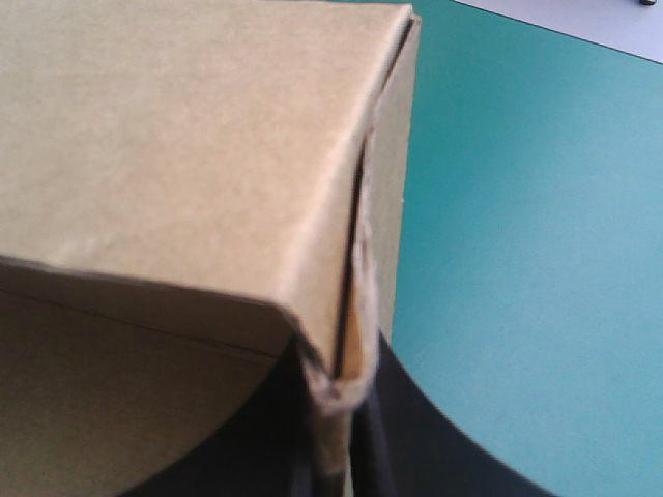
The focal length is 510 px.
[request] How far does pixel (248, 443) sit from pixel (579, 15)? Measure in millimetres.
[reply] 465
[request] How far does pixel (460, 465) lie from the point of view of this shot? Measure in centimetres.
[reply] 6.6
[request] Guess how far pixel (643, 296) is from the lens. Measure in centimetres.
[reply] 26.8
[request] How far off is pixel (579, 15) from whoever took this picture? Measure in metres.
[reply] 0.428
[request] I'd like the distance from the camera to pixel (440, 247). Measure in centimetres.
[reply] 30.1
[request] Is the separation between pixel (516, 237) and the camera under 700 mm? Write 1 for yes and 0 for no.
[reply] 1
